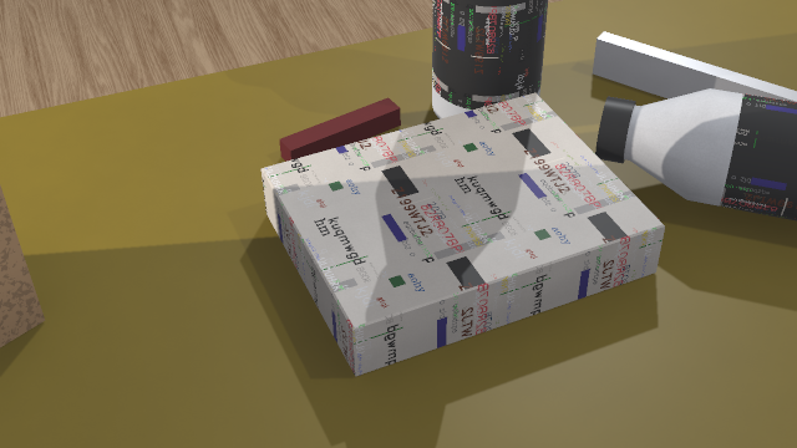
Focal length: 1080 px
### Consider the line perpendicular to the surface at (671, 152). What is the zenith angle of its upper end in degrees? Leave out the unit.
71

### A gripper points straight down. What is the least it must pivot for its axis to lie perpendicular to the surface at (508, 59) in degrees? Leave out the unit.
90

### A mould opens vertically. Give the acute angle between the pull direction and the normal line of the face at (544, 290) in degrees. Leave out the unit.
90

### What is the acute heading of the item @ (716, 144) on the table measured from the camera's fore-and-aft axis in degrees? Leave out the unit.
71

